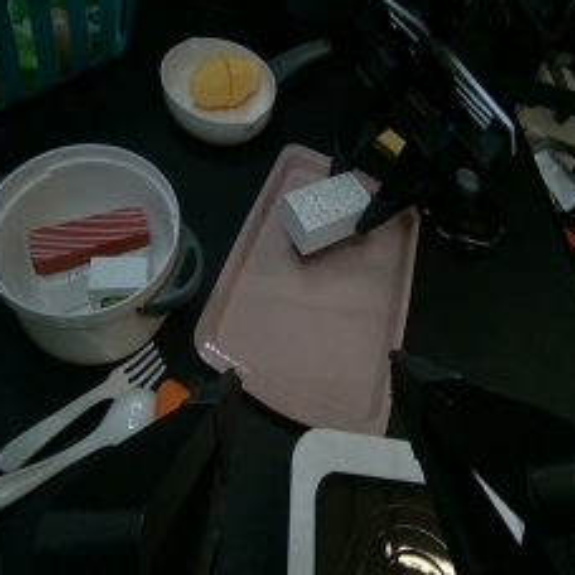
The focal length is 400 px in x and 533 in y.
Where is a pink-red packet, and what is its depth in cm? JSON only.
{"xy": [87, 238], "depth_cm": 29.5}
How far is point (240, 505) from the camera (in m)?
0.263
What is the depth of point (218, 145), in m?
0.434
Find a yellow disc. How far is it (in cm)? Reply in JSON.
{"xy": [218, 84], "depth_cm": 44.9}
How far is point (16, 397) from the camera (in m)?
0.264
